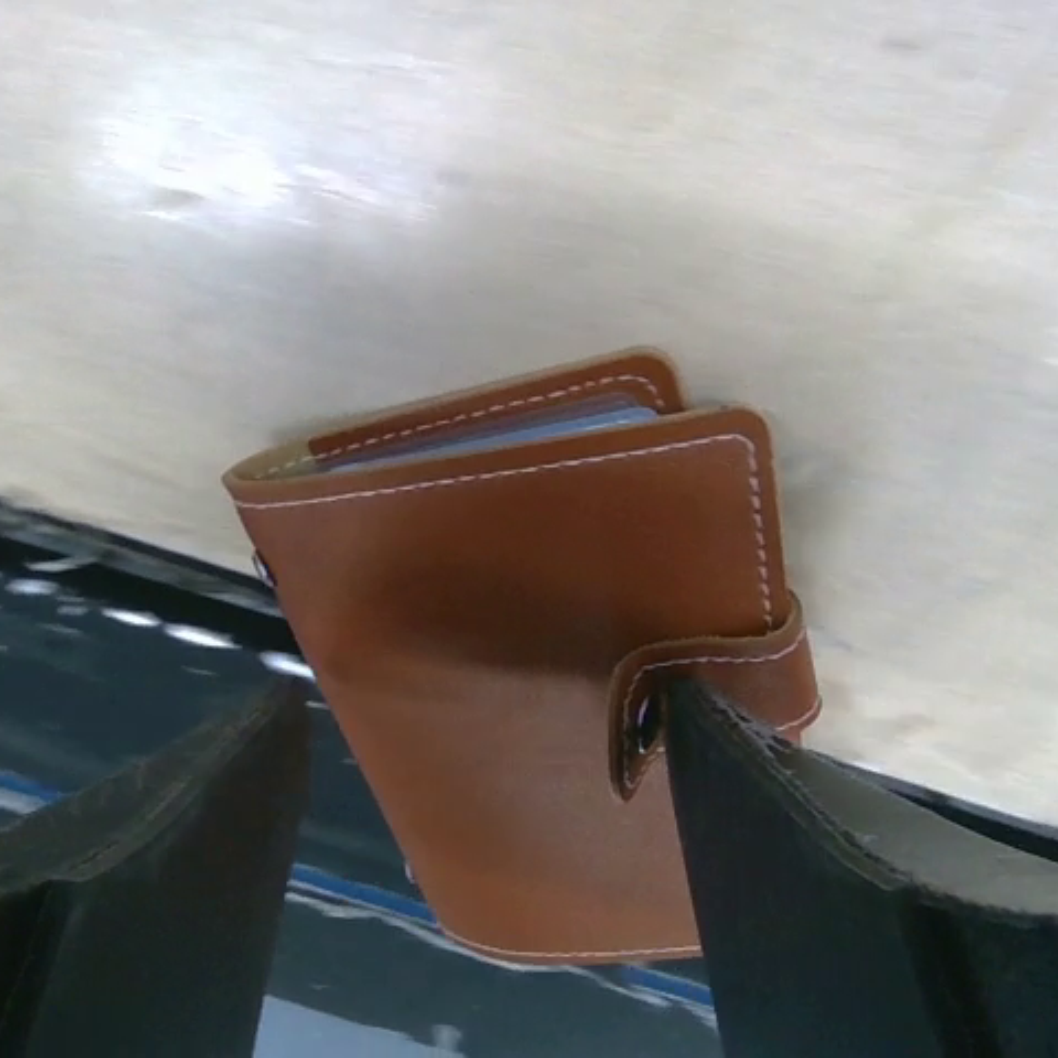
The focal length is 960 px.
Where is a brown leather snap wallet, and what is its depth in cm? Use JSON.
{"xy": [516, 538], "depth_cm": 13.6}
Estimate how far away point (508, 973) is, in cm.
21.4
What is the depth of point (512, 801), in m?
0.159
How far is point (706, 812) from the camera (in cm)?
12.2
